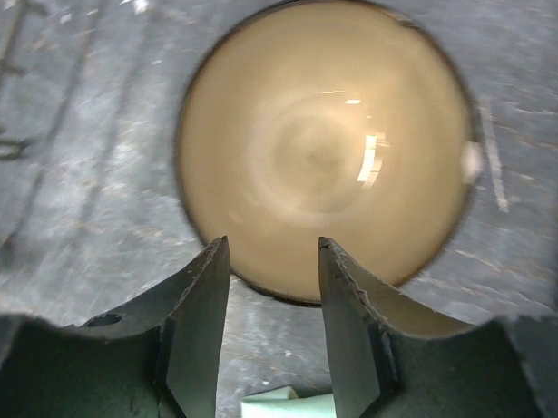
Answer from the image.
**Sideways distance, fingertips to the tan bowl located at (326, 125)? Tell me briefly.**
Approximately 28 mm right.

**What is the forward (approach-axis) distance from the jaw tips to the tan bowl? Tell me briefly.**
Close to 83 mm.

